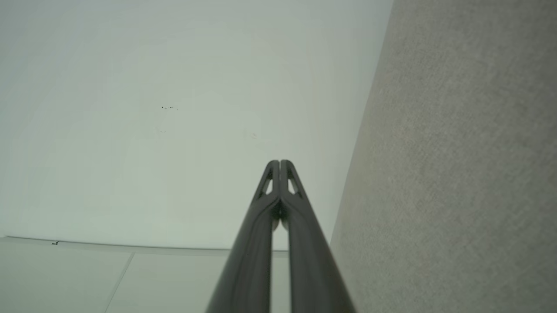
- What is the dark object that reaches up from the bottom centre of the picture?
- It is the robot's gripper, with its two fingers meeting at the tips.
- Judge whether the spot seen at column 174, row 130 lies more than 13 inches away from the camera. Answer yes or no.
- Yes.
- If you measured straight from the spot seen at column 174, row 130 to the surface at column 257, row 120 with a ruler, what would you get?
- 10.5 inches.
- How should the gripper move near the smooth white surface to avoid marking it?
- Move slowly and keep the fingertips from scraping against it.
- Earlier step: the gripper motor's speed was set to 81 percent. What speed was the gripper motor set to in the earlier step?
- The gripper motor was set to 81 percent speed.
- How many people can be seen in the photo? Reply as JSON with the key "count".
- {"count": 0}
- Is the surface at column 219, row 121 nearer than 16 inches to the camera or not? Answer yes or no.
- No.
